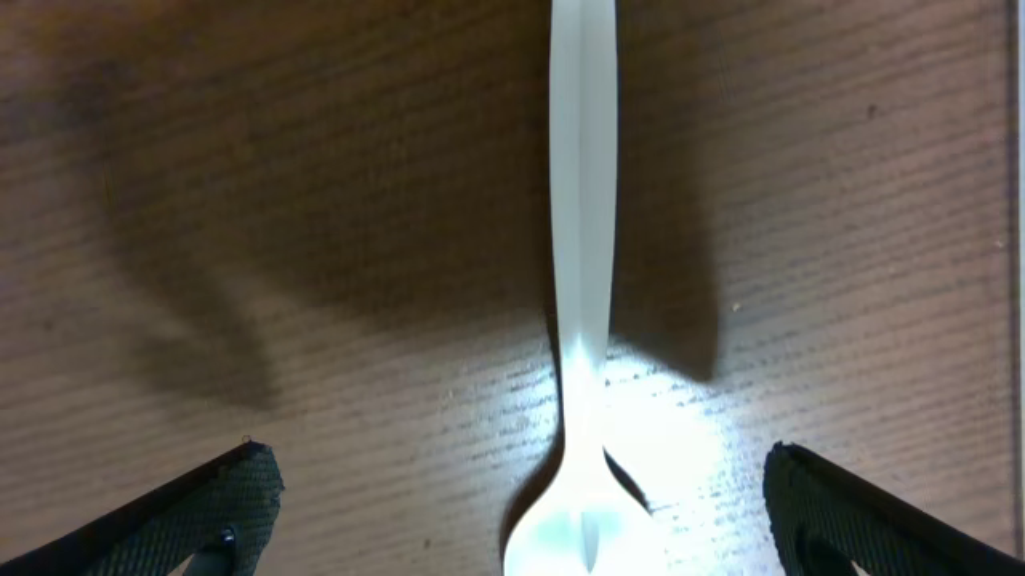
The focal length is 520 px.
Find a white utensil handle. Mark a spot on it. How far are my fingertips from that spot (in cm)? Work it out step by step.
Where the fingertips would meet: pixel (510, 472), depth ≈ 9.5 cm
White utensil handle: pixel (582, 72), depth ≈ 8.7 cm
Ahead = object depth - fingertip depth = 8.7 - 9.5 = -0.8 cm
Right of the fingertips ≈ 1.2 cm
Down from the fingertips ≈ -7.0 cm
Straight-line distance = √(ahead² + right² + down²) = √((-0.8)² + 1.2² + (-7.0)²) = 7.1 cm
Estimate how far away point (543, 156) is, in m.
0.10
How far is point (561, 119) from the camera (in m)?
0.09
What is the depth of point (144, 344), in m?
0.10
